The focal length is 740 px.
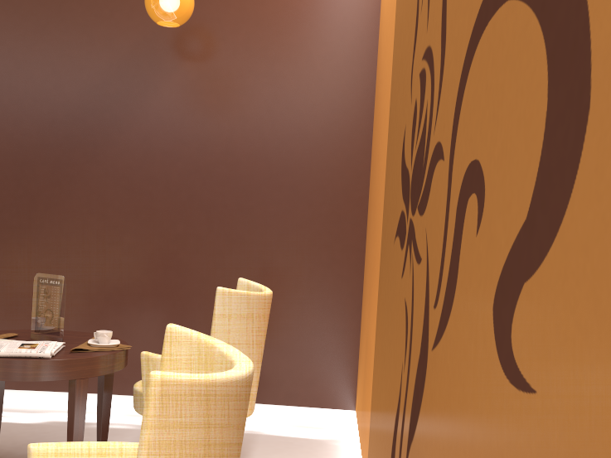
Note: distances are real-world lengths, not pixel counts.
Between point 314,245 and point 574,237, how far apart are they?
429 cm

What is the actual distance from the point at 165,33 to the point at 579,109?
4.61 m

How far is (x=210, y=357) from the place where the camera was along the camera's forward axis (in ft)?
6.42

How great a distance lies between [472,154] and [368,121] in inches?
148

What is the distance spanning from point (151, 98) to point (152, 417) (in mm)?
3883

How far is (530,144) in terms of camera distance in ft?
2.96

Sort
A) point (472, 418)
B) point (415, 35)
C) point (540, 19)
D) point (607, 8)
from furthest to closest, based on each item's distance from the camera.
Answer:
point (415, 35) > point (472, 418) > point (540, 19) > point (607, 8)

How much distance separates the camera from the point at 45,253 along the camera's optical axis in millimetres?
4958

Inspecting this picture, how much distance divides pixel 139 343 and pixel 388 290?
262cm

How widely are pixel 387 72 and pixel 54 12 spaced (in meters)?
2.50

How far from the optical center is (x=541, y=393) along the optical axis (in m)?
0.79

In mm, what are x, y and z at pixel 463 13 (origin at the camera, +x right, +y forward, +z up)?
(314, 1471, 428)

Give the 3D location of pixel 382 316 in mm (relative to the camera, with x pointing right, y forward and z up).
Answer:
(325, 3102, -371)

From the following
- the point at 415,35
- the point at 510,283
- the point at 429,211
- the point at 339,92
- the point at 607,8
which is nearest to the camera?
the point at 607,8

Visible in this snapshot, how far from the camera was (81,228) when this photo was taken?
4975mm

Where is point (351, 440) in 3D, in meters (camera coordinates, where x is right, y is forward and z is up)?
(0.29, 4.62, -1.33)

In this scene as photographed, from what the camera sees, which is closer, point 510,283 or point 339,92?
point 510,283

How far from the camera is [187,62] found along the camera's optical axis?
5.00 meters

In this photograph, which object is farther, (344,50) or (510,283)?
(344,50)

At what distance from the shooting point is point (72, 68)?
4970 millimetres

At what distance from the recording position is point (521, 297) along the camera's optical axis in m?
0.90

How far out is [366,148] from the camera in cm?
498

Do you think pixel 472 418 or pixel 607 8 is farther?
pixel 472 418
